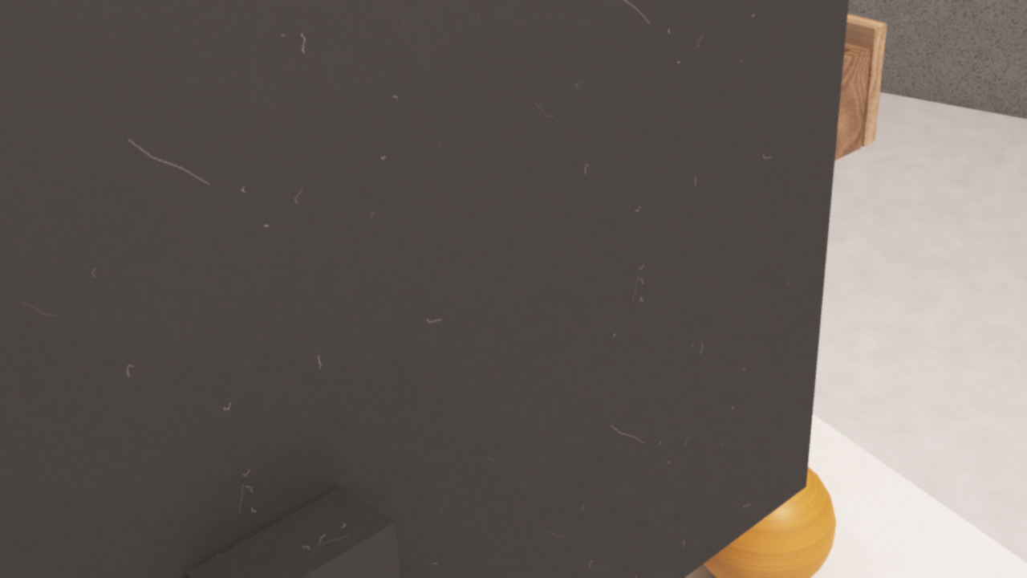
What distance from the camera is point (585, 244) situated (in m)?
0.450

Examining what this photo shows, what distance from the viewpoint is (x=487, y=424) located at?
1.464 feet

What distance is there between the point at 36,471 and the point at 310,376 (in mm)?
83

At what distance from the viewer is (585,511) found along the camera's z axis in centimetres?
50.4

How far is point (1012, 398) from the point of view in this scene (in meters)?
2.359

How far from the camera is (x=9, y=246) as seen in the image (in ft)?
1.000

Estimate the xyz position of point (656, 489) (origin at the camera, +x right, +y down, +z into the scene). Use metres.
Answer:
(0.057, 0.080, 0.534)

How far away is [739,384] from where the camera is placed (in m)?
0.552

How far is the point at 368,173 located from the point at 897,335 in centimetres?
232.0

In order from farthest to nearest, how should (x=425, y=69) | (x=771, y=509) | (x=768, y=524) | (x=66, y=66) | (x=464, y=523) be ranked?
(x=768, y=524) > (x=771, y=509) > (x=464, y=523) > (x=425, y=69) > (x=66, y=66)

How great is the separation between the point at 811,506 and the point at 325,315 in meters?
0.424

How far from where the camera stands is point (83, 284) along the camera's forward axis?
322 mm

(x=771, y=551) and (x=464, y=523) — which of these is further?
(x=771, y=551)

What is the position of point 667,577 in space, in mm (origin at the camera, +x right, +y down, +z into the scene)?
(65, 122, 564)

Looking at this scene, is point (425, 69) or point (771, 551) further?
point (771, 551)

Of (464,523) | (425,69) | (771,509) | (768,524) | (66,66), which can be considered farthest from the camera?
(768,524)

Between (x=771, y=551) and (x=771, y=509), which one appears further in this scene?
(x=771, y=551)

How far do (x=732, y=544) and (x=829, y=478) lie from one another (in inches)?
5.97

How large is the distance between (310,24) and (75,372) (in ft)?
0.346

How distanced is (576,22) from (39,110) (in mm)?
173

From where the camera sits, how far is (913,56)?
356.6cm

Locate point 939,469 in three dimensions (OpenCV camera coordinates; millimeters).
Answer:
(698, 295, 2190)

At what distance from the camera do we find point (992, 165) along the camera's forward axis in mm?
3217
